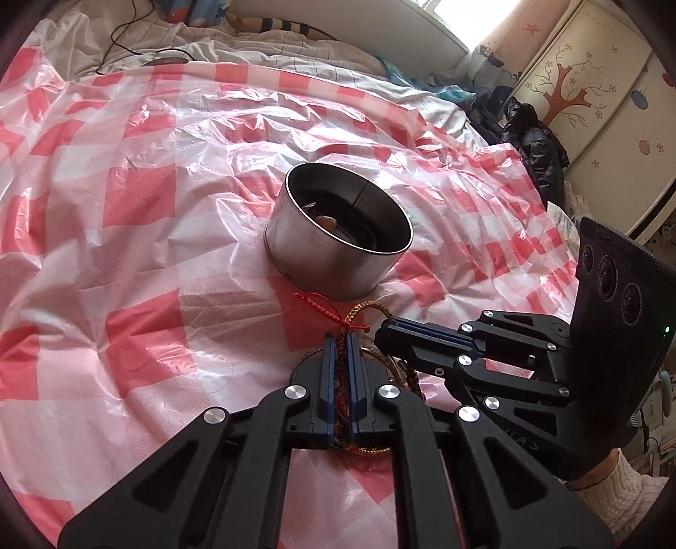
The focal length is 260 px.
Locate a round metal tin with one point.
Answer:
(338, 237)

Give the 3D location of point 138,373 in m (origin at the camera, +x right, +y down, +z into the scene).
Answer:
(-0.098, 0.049, 0.096)

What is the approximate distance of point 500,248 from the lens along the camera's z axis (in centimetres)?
36.9

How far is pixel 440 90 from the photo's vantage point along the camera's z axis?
2.755 ft

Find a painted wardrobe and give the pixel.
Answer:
(600, 106)

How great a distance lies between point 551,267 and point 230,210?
0.672 meters

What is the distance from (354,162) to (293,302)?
0.224 meters

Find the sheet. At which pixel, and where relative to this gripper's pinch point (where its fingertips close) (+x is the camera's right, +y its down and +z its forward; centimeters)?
(148,190), offset (-12.9, -9.4, 0.9)

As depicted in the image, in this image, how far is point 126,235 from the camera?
0.123 meters

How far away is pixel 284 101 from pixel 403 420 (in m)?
0.399

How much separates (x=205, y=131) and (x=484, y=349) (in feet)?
0.943

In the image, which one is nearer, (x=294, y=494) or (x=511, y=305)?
(x=294, y=494)

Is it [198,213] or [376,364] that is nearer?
[376,364]

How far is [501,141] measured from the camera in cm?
73.6

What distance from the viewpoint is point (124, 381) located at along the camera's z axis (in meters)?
0.091

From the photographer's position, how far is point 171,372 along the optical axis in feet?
0.344

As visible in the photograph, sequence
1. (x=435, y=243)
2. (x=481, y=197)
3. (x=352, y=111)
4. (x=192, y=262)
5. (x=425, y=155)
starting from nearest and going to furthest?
(x=192, y=262) → (x=435, y=243) → (x=352, y=111) → (x=481, y=197) → (x=425, y=155)

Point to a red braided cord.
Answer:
[323,311]

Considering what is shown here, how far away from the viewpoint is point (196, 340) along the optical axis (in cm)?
12.2

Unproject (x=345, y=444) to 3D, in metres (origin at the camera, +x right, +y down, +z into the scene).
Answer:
(0.005, 0.090, 0.119)

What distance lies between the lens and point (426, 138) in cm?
54.9
